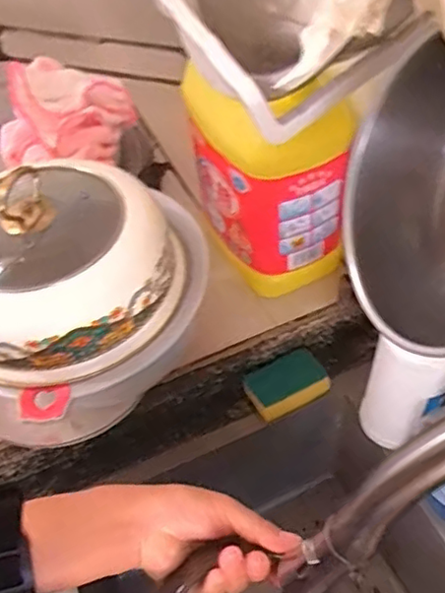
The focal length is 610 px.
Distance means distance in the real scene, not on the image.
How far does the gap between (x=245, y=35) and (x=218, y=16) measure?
0.074 feet

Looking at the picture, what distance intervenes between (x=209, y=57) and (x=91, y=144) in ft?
1.140

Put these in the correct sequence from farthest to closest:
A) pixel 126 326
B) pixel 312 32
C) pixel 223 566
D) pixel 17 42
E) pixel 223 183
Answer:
pixel 17 42
pixel 223 183
pixel 126 326
pixel 223 566
pixel 312 32

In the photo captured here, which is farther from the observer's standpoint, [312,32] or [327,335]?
[327,335]

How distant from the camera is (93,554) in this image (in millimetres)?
375

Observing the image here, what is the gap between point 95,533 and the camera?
0.377 meters

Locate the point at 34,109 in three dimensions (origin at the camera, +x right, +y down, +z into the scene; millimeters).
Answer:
(-208, -204, 755)

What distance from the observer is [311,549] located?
1.009 feet

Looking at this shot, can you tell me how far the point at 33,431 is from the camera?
25.88 inches

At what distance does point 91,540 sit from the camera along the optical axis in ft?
1.230

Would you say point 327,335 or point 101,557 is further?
point 327,335

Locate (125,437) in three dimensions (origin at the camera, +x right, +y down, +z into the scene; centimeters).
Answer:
(-10.9, 16.5, 69.5)

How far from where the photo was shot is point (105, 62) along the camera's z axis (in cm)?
110.5

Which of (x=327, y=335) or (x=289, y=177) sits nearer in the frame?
(x=289, y=177)

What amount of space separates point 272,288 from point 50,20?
76.0 cm

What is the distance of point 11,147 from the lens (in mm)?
772

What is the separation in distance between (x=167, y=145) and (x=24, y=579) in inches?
34.33

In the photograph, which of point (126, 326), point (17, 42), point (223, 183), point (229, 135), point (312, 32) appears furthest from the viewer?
point (17, 42)

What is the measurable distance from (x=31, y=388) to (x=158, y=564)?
0.223 meters

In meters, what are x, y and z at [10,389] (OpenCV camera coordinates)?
(-0.188, 0.087, 0.563)

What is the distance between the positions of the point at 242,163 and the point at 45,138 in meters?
0.242

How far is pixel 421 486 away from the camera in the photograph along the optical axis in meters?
0.231

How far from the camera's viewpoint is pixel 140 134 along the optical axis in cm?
83.7
